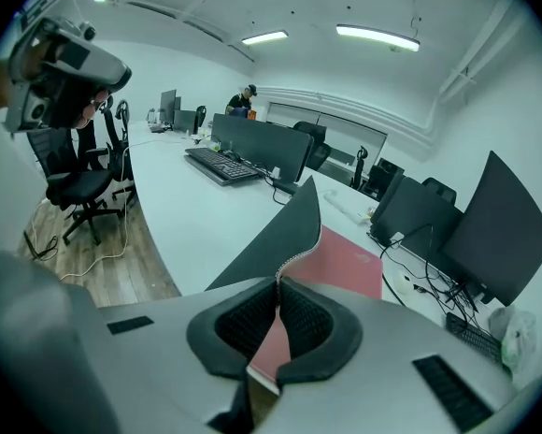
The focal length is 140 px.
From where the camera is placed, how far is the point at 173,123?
1221 millimetres

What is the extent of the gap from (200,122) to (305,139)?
250.2 centimetres

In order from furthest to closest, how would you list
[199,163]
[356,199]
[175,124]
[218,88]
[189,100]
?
[218,88] > [189,100] > [175,124] > [356,199] > [199,163]

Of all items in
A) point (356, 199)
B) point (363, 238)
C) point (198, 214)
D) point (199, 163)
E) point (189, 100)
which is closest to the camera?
point (198, 214)

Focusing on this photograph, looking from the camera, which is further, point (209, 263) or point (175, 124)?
point (175, 124)

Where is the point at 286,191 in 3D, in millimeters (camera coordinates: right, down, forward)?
(65, -109, 588)

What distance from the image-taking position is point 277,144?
64.2 cm

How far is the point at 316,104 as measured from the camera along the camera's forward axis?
9.086ft

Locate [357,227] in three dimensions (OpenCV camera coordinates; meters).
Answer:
(0.335, 0.046, 0.493)

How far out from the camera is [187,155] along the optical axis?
61.5 centimetres

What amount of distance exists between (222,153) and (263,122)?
11.27 inches

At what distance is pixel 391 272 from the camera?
0.319 m

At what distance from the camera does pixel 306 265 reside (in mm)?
294

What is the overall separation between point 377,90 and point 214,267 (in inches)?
146.90

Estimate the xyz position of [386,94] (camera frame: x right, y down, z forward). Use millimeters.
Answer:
(2248, -2381, 1667)

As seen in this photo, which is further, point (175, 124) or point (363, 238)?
point (175, 124)

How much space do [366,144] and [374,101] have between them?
991 mm

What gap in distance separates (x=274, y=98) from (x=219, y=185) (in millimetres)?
4446

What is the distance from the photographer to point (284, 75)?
272.7 cm

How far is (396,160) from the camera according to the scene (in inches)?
89.02

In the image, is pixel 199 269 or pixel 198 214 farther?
pixel 198 214

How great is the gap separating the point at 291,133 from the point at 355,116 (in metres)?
3.219

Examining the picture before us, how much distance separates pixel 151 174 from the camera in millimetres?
439
